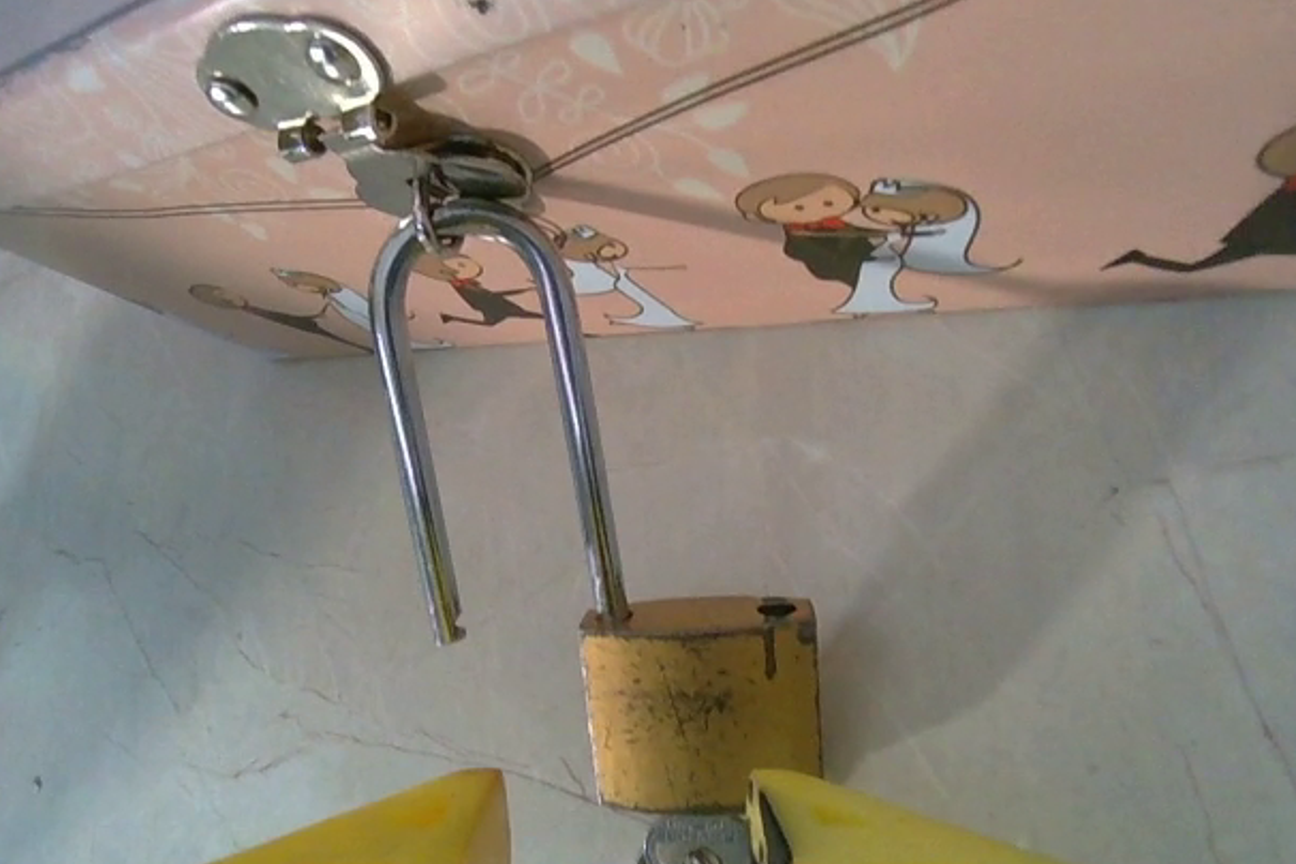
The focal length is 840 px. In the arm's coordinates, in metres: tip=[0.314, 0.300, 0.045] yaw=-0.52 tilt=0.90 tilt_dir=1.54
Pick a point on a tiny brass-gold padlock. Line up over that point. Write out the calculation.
Tiny brass-gold padlock: pixel (700, 687)
Spot straight below the gripper: (691, 806)
Error right in the picture ~ 0.005 m
Error up in the picture ~ 0.014 m
Picture right, in the arm's axes = (cos(yaw), sin(yaw)) = (cos(-0.52), sin(-0.52)) = (0.868, -0.497)
Picture up, in the arm's axes = (-sin(yaw), cos(yaw)) = (0.497, 0.868)
Move = error right * picture right + error up * picture up = 0.005 * (0.868, -0.497) + 0.014 * (0.497, 0.868) = (0.011, 0.010) m
Target = tip + move = (0.314, 0.300) + (0.011, 0.010) = (0.325, 0.310) m
Distance to move = sqrt(0.011**2 + 0.010**2) = 0.015 m
Already lined up (within 0.02 m)? 0.015 < 0.02, so yes
